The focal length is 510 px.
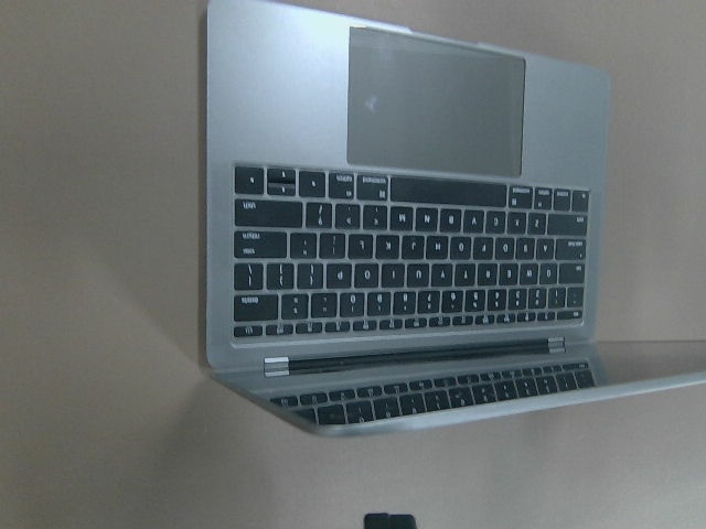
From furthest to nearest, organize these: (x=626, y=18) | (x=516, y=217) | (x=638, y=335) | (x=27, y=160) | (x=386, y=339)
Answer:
1. (x=638, y=335)
2. (x=626, y=18)
3. (x=516, y=217)
4. (x=386, y=339)
5. (x=27, y=160)

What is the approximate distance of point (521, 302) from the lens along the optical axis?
38.5 centimetres

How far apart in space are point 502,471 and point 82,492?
0.30 metres

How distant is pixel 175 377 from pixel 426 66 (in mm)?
253

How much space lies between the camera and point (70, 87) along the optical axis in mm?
269

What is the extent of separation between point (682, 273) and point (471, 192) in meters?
0.25

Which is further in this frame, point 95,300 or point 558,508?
point 558,508

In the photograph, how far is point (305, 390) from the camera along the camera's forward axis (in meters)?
0.24

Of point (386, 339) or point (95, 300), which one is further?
point (386, 339)

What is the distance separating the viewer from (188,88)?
29.1 centimetres

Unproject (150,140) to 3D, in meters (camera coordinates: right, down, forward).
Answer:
(-0.113, -0.071, 0.286)

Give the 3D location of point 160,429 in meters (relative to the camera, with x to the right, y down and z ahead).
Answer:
(-0.113, 0.095, 0.301)

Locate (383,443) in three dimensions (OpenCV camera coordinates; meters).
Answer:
(0.021, 0.124, 0.360)

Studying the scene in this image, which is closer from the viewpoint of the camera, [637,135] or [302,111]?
[302,111]

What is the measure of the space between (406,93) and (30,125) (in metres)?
0.22

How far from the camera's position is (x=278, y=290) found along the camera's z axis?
1.030 feet

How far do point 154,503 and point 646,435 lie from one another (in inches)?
16.47

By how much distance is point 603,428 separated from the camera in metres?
0.44

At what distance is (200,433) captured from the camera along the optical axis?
310 millimetres

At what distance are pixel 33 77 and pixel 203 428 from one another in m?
0.21

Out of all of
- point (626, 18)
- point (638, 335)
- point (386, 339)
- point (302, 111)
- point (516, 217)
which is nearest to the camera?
point (302, 111)

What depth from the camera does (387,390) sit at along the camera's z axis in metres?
0.22

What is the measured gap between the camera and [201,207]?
299 mm
